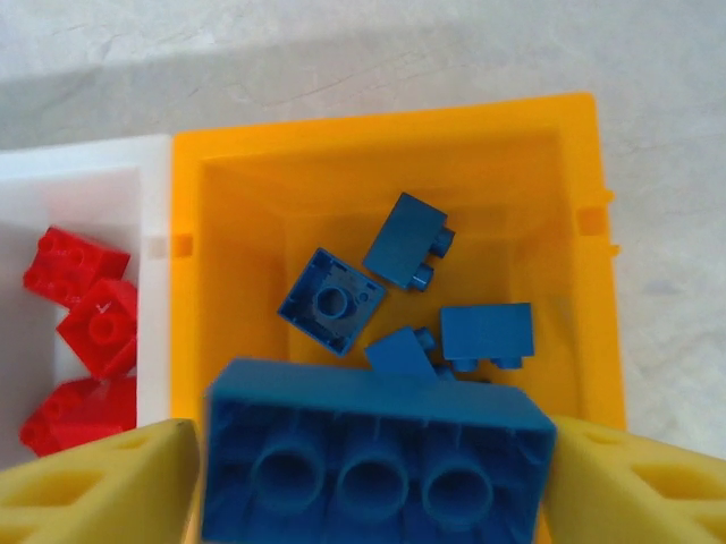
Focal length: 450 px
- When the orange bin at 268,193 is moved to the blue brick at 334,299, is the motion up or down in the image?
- Down
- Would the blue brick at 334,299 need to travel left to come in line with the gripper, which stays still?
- No
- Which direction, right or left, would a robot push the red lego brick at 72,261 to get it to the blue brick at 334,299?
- Right
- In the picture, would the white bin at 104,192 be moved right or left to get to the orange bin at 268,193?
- Right
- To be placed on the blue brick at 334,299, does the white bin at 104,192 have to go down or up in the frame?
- Down
